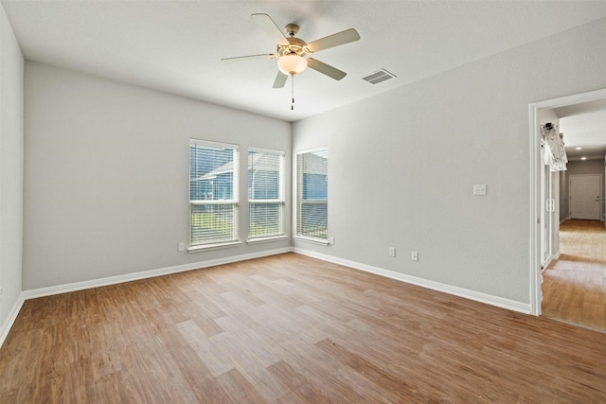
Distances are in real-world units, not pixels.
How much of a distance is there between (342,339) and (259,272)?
223 centimetres

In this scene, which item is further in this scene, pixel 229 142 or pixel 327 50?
pixel 229 142

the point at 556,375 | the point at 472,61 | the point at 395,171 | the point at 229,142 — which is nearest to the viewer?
the point at 556,375

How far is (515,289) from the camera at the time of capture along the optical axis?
2850mm

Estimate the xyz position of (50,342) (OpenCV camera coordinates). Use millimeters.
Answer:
(-2130, 1191, 2232)

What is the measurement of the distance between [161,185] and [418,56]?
156 inches

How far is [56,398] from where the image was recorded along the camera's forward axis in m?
1.62

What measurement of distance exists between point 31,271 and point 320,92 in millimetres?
4424

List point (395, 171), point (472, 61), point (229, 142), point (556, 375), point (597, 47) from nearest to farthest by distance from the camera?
1. point (556, 375)
2. point (597, 47)
3. point (472, 61)
4. point (395, 171)
5. point (229, 142)

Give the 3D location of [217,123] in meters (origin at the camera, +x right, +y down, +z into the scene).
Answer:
(-1.52, -1.39, 4.68)

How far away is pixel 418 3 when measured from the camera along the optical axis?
2178 mm

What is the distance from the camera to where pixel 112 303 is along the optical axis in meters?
3.05

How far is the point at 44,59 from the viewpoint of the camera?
3.10 m

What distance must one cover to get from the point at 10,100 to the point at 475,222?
5.04 meters

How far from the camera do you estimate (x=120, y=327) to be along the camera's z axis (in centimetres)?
249

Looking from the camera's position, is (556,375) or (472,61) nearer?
(556,375)

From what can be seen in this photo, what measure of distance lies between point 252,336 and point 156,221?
2.65m

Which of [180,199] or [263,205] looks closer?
[180,199]

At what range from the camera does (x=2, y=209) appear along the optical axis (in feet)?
7.38

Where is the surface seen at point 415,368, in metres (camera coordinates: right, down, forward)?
(0.81, 1.20, 1.90)

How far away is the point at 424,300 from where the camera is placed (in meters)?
3.12

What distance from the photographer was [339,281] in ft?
12.5

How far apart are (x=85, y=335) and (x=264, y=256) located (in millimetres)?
3157
